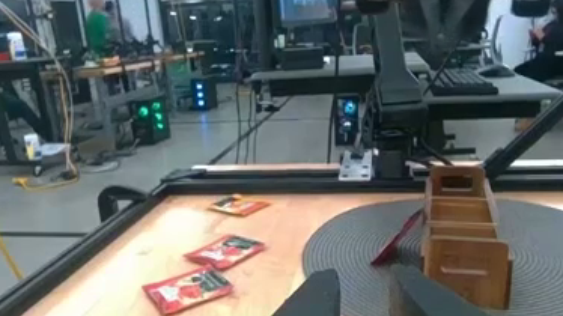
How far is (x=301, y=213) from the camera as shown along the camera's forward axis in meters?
0.68

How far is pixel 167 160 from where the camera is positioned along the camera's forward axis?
447.2 cm

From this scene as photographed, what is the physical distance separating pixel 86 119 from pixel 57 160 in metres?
0.60

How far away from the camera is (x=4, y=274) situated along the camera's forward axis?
8.275 feet

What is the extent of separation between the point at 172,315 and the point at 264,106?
1016 mm

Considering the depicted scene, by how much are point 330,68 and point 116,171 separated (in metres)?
3.34

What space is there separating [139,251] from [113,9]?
479.8 cm

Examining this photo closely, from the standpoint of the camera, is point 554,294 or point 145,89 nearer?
point 554,294

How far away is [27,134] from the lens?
4358mm

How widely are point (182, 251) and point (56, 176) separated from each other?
13.225 feet

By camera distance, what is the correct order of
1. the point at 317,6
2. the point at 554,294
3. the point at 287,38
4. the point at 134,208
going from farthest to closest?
1. the point at 317,6
2. the point at 287,38
3. the point at 134,208
4. the point at 554,294

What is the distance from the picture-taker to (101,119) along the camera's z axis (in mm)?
4798

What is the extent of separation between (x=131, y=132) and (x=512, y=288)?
4.79 m

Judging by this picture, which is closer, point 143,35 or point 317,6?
point 317,6

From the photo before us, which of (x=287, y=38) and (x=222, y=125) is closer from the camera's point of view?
(x=287, y=38)

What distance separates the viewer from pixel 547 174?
0.72 metres

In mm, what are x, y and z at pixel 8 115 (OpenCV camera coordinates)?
(-2277, -350, 4249)

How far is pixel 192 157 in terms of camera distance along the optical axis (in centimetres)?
448.3

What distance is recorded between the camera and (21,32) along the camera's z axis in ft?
13.25

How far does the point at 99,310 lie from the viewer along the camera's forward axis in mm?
472

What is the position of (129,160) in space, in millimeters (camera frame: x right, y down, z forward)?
(-1390, 29, 4569)

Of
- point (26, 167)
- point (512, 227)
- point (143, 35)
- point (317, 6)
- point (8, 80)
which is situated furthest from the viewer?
point (143, 35)

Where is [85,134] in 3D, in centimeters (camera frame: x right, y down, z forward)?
(-188.1, -21.5, 484.3)
